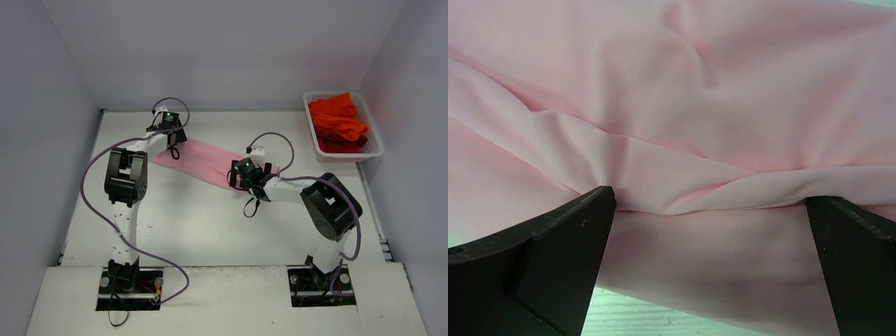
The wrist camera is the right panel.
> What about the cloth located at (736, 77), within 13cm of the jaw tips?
Yes
